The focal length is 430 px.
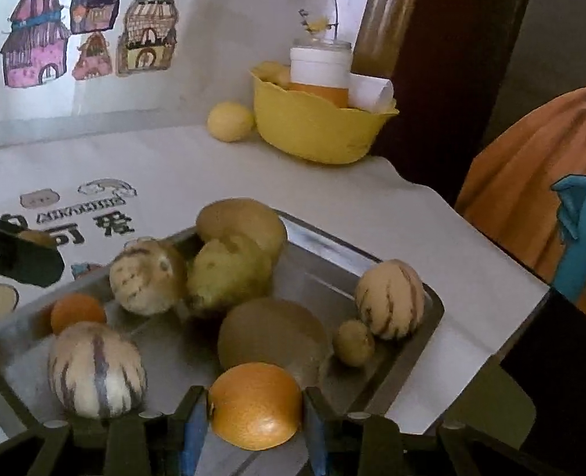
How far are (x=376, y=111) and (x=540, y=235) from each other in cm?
39.5

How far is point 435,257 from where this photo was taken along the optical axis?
1.499 ft

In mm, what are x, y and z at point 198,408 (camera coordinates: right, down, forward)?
(-26, 48, 115)

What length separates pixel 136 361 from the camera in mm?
198

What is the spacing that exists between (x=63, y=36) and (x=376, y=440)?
0.50 metres

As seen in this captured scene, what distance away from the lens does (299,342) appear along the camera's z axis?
225 millimetres

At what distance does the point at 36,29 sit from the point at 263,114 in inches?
12.17

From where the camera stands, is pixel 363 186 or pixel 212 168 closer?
pixel 212 168

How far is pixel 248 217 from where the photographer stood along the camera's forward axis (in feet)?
1.06

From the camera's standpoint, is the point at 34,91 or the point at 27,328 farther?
the point at 34,91

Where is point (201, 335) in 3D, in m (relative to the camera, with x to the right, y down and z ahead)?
(-0.059, 0.062, 0.272)

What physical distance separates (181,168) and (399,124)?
40.7 centimetres

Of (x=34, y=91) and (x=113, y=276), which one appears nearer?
(x=113, y=276)

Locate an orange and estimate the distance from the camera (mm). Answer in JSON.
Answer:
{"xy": [254, 406], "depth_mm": 129}

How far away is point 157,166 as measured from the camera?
0.47 metres

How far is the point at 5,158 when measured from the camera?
407 mm

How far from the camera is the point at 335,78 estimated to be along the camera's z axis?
54.6 centimetres

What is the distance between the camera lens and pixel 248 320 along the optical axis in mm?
235
